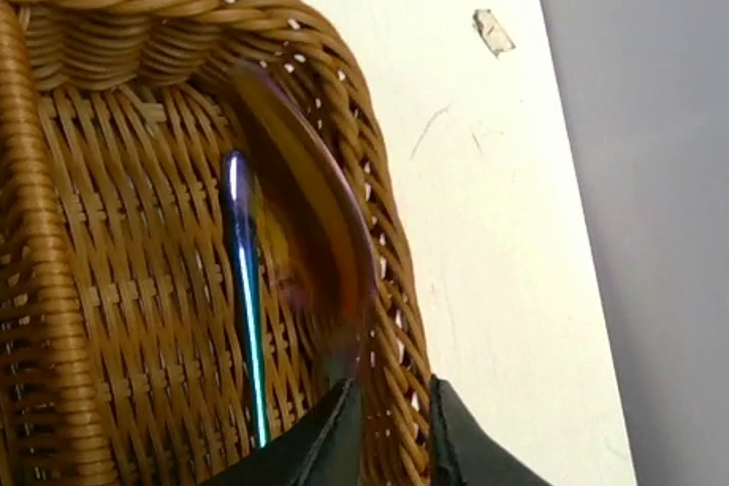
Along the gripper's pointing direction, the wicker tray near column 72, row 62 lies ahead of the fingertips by 3.4 in.
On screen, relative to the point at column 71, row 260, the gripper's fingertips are lower.
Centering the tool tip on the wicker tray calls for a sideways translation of 3.7 in to the left.
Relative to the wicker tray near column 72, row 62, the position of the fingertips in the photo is lower.
